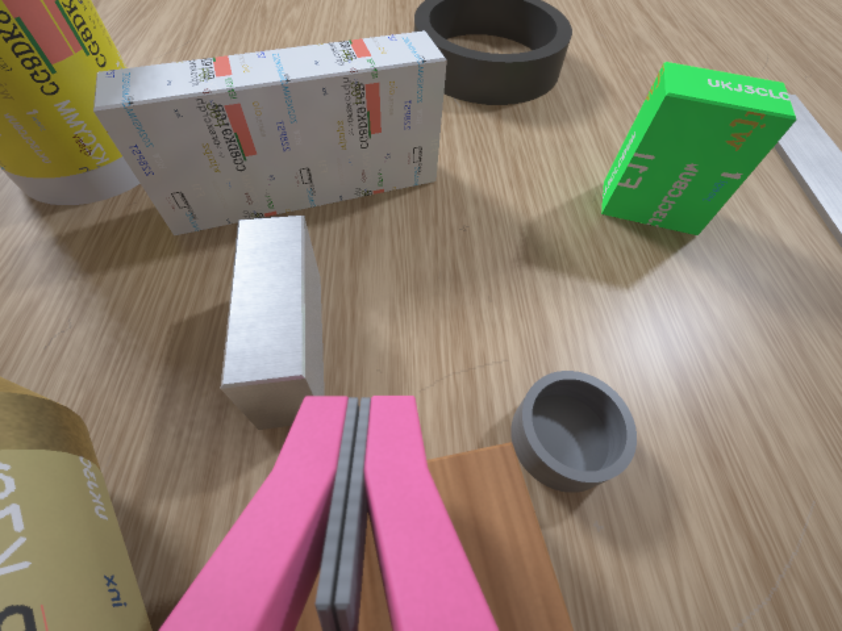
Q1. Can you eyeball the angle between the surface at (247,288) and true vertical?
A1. 90°

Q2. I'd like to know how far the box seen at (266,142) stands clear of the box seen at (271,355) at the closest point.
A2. 1.5 inches

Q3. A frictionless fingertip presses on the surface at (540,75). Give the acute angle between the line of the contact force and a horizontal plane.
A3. 0°

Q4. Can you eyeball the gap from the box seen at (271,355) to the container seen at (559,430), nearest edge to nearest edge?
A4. 2.4 inches

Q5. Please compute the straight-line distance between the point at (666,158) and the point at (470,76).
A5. 4.7 inches

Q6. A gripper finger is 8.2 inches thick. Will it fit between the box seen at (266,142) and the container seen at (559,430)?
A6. No

